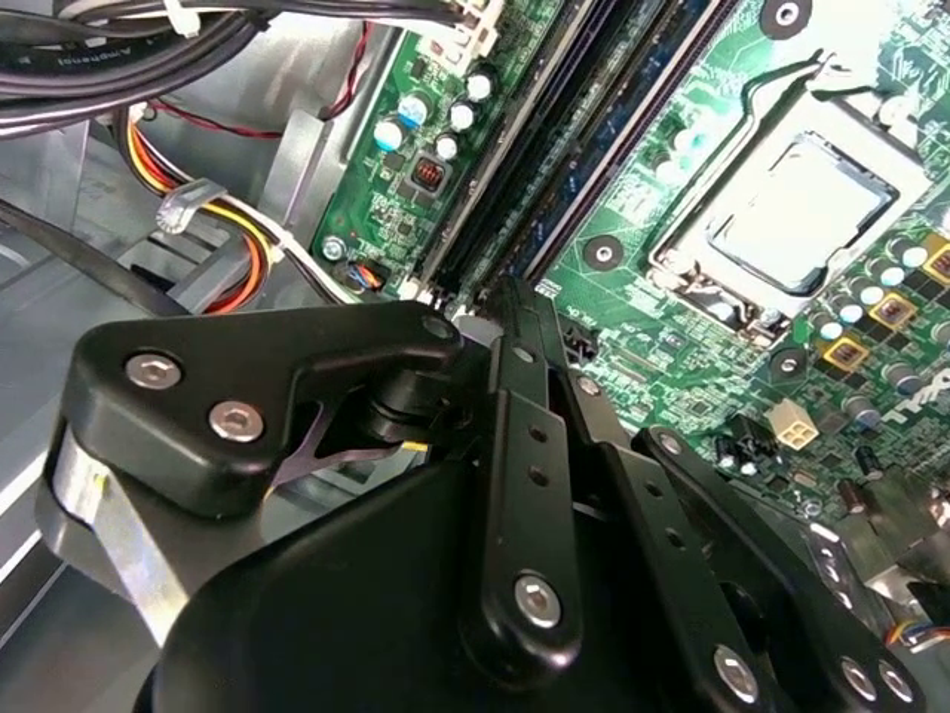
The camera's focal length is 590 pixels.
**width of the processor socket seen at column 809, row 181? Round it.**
5 centimeters

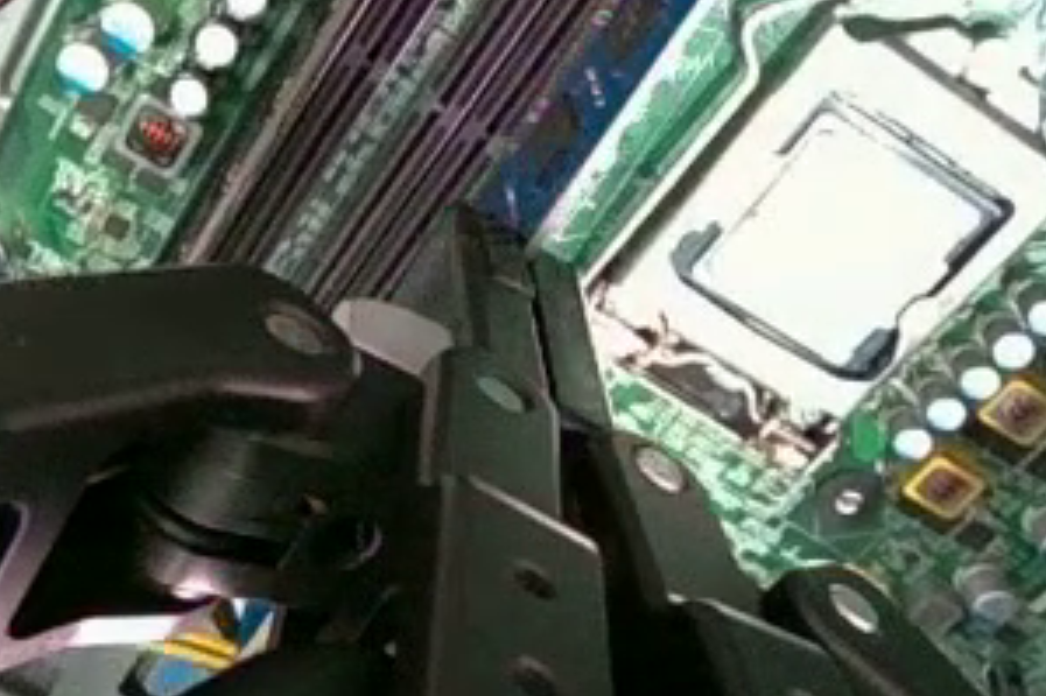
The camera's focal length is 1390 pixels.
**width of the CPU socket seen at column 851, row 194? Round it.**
5 centimeters

